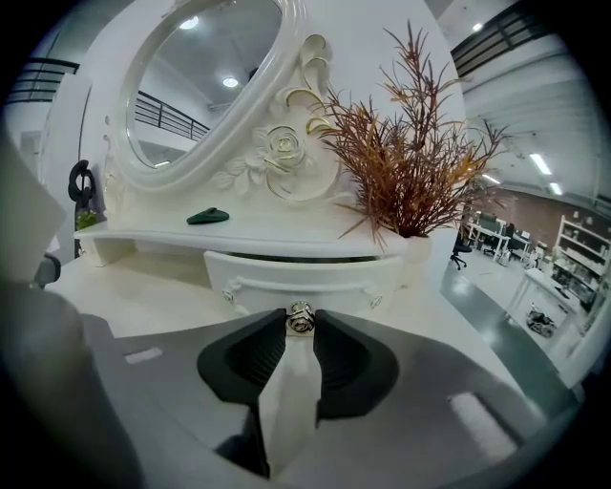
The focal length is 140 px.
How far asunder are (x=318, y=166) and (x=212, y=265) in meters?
0.19

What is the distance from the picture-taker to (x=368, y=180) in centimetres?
15.6

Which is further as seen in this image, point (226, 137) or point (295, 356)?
point (226, 137)

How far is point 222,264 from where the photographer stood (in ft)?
0.37

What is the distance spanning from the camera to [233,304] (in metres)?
0.12

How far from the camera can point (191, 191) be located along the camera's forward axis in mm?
217

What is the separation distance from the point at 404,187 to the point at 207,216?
0.760 feet

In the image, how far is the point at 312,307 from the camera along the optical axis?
11.4 cm

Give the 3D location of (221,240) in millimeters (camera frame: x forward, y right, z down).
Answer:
(118, -73, -1)

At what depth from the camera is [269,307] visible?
0.12 meters

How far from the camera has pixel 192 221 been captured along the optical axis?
0.503ft

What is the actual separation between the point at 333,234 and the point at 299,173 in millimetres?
130

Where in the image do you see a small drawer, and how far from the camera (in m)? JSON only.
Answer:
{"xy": [300, 276], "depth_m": 0.110}

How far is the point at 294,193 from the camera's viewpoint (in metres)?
0.22

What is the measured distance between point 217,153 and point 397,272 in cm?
28.9

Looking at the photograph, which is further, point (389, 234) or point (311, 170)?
point (311, 170)

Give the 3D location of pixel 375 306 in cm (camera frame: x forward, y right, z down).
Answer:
(12.1, 6.8, 6.1)

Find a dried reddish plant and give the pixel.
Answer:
(406,161)

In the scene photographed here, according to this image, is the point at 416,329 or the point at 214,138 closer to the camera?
the point at 416,329
